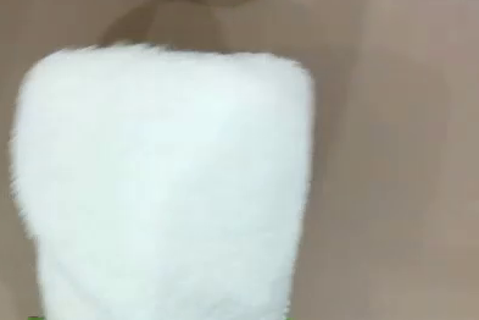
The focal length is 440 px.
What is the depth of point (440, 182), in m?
0.16
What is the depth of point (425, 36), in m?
0.14
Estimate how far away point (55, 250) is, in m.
0.10
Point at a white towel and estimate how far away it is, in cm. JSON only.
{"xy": [162, 163], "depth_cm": 8.3}
